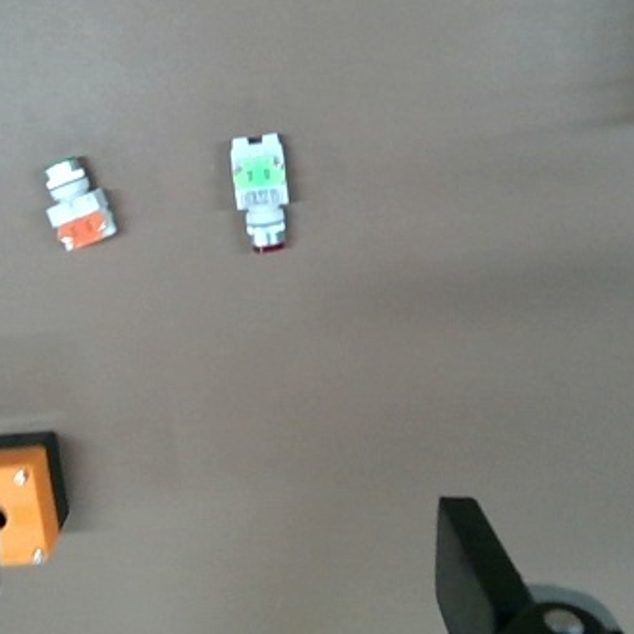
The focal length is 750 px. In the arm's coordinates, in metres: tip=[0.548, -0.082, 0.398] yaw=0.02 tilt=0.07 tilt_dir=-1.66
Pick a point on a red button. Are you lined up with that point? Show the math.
Red button: at (259, 189)
Where the gripper would land: (255, 254)
Gap right in the image ≈ 0.004 m
Gap up in the image ≈ 0.051 m
Image right, in the arm's axes = (cos(yaw), sin(yaw)) = (cos(0.02), sin(0.02)) = (1.000, 0.020)
Image up, in the arm's axes = (-sin(yaw), cos(yaw)) = (-0.020, 1.000)
Move = gap right · image right + gap up · image up = 0.004 · (1.000, 0.020) + 0.051 · (-0.020, 1.000) = (0.003, 0.051) m
Target = tip + move = (0.548, -0.082) + (0.003, 0.051) = (0.551, -0.031) m
Distance to move = √(0.003² + 0.051²) = 0.051 m
Lined up (within 0.02 m)? 0.051 ≥ 0.02, so no
